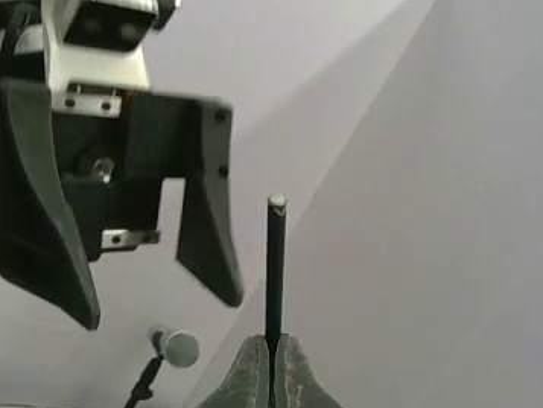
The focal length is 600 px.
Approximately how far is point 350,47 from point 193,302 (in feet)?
1.633

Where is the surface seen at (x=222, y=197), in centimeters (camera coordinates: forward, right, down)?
(34.8, -2.8, -0.3)

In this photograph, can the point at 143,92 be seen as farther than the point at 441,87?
No

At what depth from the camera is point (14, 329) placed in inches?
36.13

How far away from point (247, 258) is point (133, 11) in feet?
2.528

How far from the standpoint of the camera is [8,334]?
0.915m

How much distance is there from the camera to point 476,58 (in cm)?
89.5

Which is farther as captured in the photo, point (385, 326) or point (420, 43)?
point (420, 43)

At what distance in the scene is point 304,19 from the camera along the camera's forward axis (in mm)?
892

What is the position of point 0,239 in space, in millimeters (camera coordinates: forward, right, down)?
(305, -138, 19)

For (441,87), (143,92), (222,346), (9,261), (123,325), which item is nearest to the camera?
(9,261)

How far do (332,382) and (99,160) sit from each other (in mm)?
680

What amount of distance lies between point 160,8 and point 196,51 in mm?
530

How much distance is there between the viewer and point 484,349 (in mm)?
763

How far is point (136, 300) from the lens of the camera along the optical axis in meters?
0.994

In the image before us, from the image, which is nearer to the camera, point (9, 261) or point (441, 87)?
point (9, 261)

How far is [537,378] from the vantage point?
0.706 metres

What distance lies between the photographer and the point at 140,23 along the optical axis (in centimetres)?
32.3

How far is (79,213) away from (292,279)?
0.735 metres

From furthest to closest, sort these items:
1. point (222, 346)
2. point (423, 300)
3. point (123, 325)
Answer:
point (222, 346)
point (123, 325)
point (423, 300)

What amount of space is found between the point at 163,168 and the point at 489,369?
1.882ft

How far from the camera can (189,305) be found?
1.053 metres

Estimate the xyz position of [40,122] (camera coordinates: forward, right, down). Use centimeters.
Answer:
(29.5, -11.2, -3.9)
